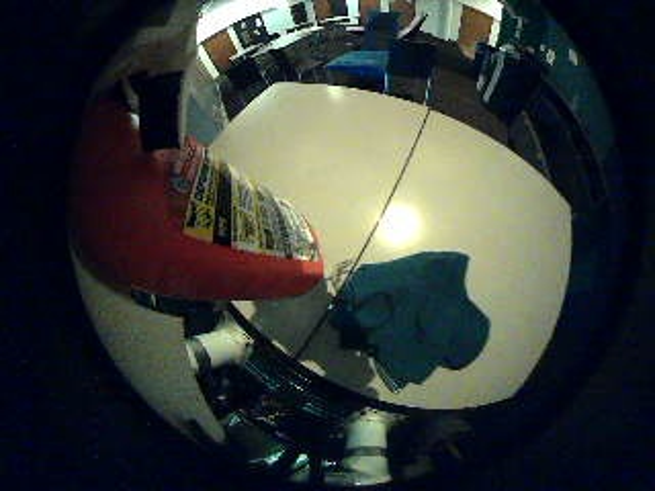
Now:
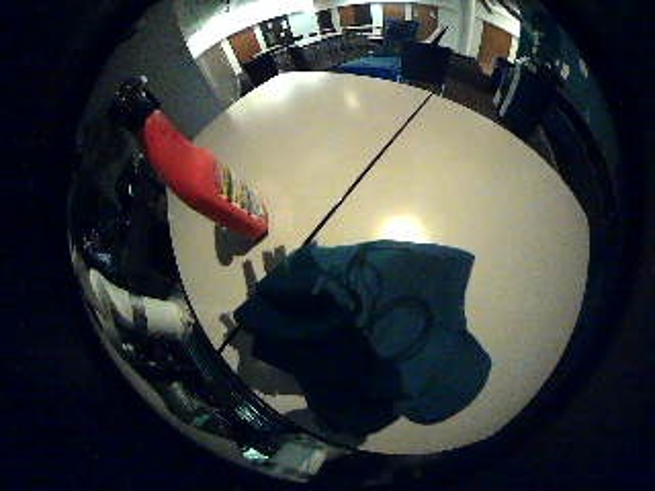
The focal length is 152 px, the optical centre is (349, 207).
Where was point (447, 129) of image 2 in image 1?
[445, 149]
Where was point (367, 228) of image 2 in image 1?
[399, 242]
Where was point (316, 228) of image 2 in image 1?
[362, 249]
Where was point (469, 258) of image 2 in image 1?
[467, 258]
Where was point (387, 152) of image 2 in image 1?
[403, 178]
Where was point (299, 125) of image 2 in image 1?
[320, 152]
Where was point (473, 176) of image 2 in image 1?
[467, 191]
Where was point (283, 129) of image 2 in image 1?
[305, 157]
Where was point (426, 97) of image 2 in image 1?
[425, 113]
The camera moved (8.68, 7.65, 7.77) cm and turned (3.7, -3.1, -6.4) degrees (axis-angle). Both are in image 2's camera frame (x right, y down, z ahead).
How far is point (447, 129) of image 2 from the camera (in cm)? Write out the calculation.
Same point in image 1: (445, 149)
Lens distortion: too large to triangulate
Estimated depth ≈ 31.5 cm
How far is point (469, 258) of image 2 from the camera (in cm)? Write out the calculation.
Same point in image 1: (467, 258)
Lens distortion: too large to triangulate
Estimated depth ≈ 13.1 cm
